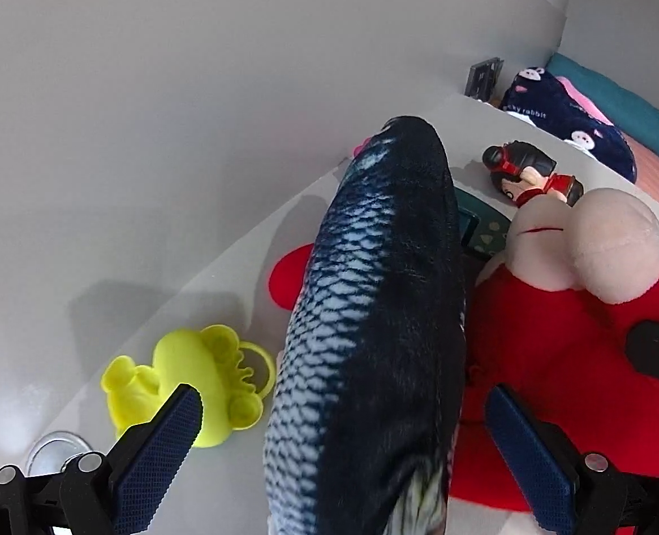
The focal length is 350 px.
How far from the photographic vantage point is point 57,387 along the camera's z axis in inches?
5.56

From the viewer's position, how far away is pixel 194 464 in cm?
12.7

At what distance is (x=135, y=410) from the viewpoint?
4.79 inches

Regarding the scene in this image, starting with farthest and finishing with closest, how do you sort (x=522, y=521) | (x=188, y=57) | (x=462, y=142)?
(x=462, y=142), (x=188, y=57), (x=522, y=521)

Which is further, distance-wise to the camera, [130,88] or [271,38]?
[271,38]

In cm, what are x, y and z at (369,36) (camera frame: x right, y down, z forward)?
(2.8, -18.0, 22.6)

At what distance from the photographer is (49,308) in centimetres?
12.9

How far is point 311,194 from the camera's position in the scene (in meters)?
0.242

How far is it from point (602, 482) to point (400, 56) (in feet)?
1.073

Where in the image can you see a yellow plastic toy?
(197,380)

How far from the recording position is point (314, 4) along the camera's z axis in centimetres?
16.9

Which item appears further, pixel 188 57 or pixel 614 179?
pixel 614 179

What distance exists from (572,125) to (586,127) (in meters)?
0.026

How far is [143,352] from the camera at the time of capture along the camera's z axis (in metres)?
0.162

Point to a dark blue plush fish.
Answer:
(372,346)

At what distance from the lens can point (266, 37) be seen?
0.527ft

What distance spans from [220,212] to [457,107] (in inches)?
12.58

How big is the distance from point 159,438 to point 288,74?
0.200 meters

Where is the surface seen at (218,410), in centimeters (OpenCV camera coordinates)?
(-4.4, 5.6, 12.4)
